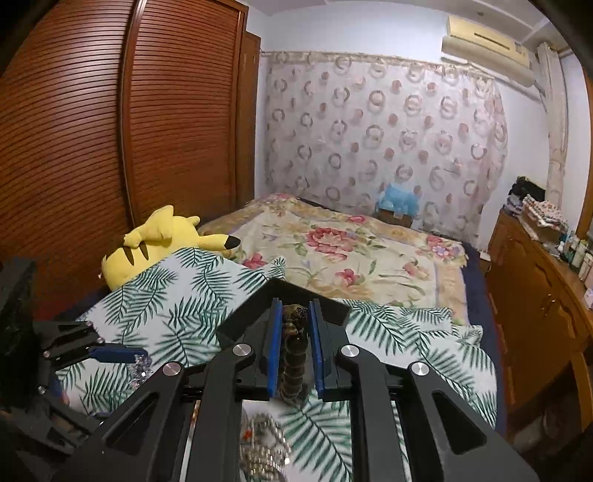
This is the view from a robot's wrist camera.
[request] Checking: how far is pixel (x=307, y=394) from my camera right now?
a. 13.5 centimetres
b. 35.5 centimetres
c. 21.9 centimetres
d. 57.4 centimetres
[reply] c.
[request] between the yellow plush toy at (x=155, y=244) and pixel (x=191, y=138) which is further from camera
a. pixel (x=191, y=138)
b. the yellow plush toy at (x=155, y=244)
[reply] a.
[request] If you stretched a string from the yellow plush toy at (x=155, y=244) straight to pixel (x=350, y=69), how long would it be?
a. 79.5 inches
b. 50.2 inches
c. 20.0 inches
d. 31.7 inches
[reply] a.
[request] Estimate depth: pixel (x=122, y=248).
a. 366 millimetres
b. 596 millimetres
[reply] b.
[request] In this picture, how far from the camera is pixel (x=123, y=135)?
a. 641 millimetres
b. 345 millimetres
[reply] a.
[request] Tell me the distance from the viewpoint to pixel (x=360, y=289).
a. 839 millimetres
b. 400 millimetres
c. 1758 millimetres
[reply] a.
